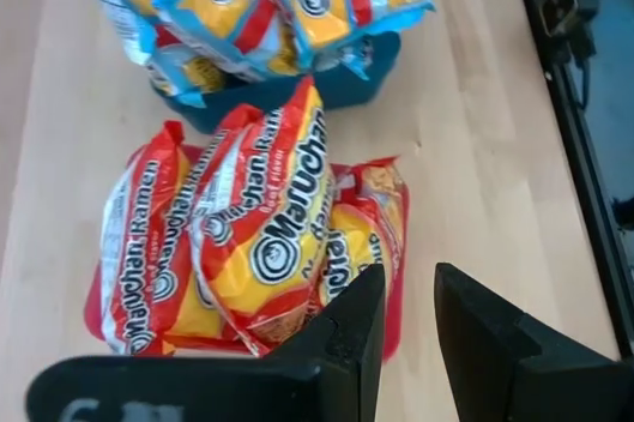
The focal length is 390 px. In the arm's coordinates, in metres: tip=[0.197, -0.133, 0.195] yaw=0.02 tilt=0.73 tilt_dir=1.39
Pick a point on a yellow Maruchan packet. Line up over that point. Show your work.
Yellow Maruchan packet: at (260, 231)
Where the gripper would land: (340, 327)
Error right in the picture ≈ -0.048 m
Error up in the picture ≈ 0.029 m
Picture right, in the arm's axes = (cos(yaw), sin(yaw)) = (cos(0.02), sin(0.02)) = (1.000, 0.020)
Picture up, in the arm's axes = (-sin(yaw), cos(yaw)) = (-0.020, 1.000)
Move = error right × picture right + error up × picture up = -0.048 × (1.000, 0.020) + 0.029 × (-0.020, 1.000) = (-0.049, 0.028) m
Target = tip + move = (0.197, -0.133) + (-0.049, 0.028) = (0.148, -0.105) m
Distance to move = √((-0.049)² + 0.028²) = 0.056 m
Lined up before moving (within 0.02 m)? 0.056 ≥ 0.02, so no
